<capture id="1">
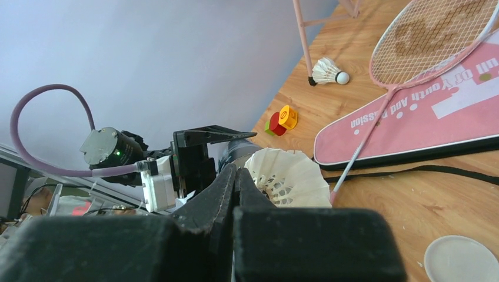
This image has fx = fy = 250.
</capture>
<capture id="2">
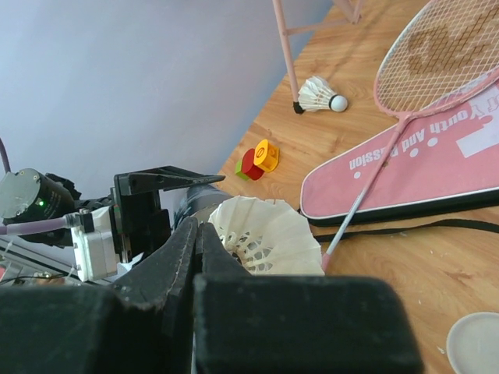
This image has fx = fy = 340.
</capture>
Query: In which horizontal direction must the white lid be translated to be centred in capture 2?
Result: Left
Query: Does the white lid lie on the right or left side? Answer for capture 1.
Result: Right
